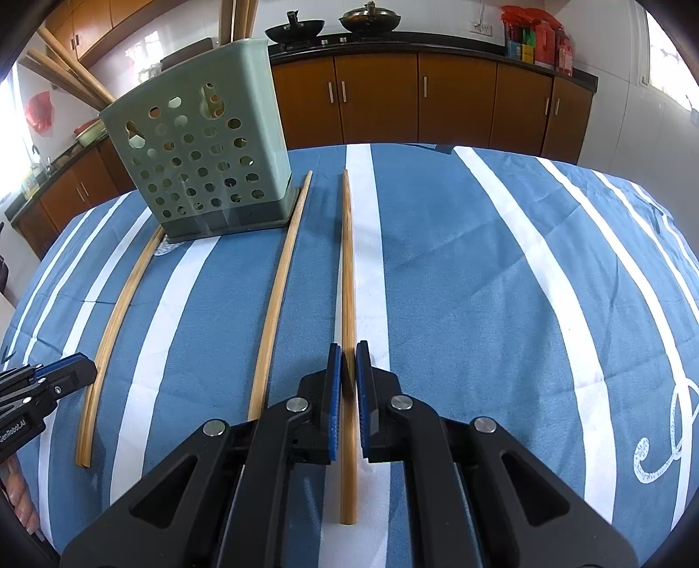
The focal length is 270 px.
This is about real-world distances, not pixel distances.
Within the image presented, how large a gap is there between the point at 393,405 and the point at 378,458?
1.6cm

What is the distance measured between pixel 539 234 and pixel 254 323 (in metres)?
0.222

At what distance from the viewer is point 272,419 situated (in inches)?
2.61

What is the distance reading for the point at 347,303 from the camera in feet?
0.490

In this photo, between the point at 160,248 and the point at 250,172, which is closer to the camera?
the point at 250,172

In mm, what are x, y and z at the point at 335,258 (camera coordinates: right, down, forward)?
(-9, -17, 178)

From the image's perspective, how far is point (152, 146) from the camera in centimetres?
13.8

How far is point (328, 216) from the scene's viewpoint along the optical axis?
8.20 inches

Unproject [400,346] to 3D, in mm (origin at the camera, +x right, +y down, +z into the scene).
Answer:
(26, 32, 134)

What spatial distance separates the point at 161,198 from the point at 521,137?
5.516 ft

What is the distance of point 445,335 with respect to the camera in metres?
0.135

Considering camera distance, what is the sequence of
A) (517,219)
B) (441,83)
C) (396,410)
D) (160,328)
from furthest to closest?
(441,83), (517,219), (160,328), (396,410)

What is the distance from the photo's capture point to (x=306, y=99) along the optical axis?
104.7 cm

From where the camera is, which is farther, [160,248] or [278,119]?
[160,248]

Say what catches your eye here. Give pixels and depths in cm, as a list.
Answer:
- wooden chopstick (348, 271): 16.5 cm

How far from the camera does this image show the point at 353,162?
270 mm

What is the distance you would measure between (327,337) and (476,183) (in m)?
0.207

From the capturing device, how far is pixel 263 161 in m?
0.164
